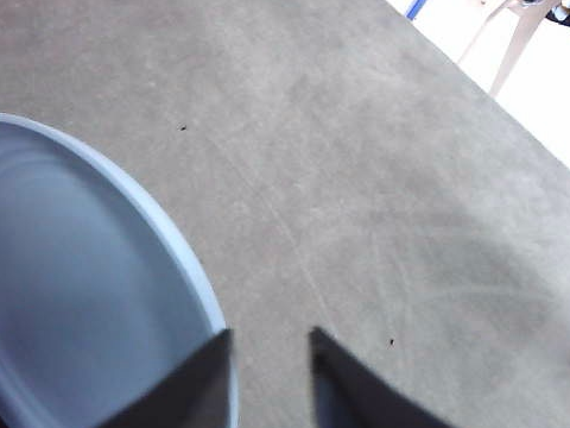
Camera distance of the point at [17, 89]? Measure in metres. 0.417 metres or so.
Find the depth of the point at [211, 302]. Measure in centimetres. The depth is 18.7 centimetres.
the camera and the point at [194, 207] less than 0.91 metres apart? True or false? true
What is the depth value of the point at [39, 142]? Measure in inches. 8.4 inches or so.
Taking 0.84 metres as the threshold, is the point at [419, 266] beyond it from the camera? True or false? false
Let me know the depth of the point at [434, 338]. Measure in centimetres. That's 44.5 centimetres.
